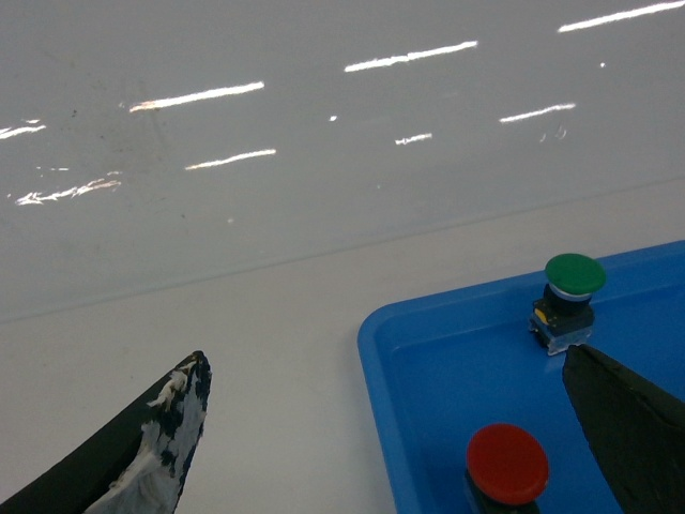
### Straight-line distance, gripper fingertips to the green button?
Estimated at 9.5 inches.

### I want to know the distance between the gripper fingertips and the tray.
About 10.0 inches from the tray.

